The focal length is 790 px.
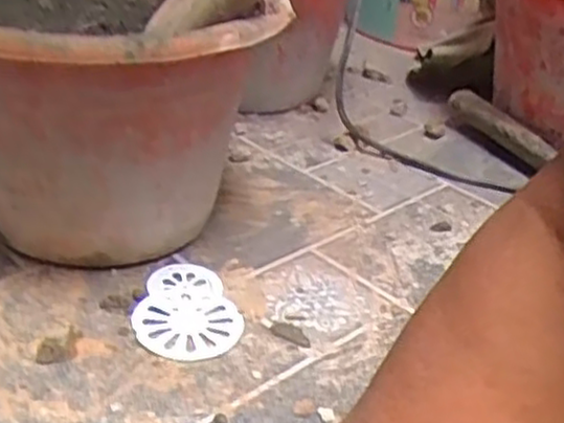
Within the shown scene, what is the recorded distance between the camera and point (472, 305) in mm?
301

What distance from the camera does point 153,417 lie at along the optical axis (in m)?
0.47

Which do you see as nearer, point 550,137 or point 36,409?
point 36,409

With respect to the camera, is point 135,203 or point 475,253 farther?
point 135,203

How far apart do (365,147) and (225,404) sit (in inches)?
16.59

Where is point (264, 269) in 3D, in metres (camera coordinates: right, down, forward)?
(-0.014, 0.046, 0.624)

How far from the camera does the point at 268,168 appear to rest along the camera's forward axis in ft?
2.58

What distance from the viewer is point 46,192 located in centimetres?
54.5

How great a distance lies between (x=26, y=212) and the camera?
0.56 metres

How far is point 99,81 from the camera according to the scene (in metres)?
0.49

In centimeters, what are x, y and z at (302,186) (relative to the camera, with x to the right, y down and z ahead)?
(2.0, -2.4, 76.1)

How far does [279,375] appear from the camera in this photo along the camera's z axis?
0.52m

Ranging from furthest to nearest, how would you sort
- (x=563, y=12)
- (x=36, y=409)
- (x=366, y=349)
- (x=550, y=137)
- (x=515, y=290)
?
(x=550, y=137) → (x=563, y=12) → (x=366, y=349) → (x=36, y=409) → (x=515, y=290)

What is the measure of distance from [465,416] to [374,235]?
405 millimetres

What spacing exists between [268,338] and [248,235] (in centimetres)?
14.3

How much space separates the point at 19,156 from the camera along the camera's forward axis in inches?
20.71

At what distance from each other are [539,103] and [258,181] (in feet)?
1.09

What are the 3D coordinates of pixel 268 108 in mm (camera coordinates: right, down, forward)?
(-16, -118, 902)

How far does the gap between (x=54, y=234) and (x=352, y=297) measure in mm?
228

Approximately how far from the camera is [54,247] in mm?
583

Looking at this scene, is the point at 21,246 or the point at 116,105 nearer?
the point at 116,105

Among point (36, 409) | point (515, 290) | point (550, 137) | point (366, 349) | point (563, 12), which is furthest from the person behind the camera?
point (550, 137)

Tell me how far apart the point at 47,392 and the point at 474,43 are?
2.345ft
